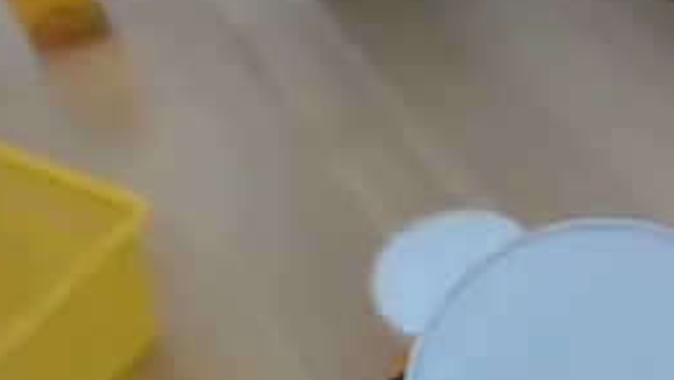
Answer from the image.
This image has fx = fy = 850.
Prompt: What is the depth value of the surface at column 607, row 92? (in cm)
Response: 36.7 centimeters

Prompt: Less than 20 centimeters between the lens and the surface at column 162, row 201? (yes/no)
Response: No

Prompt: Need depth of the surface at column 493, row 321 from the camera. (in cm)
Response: 9.0 centimeters

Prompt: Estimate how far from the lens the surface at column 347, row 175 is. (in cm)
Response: 35.7 centimeters

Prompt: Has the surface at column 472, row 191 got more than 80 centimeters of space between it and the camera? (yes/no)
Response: No

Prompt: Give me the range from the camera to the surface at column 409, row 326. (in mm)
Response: 217 millimeters

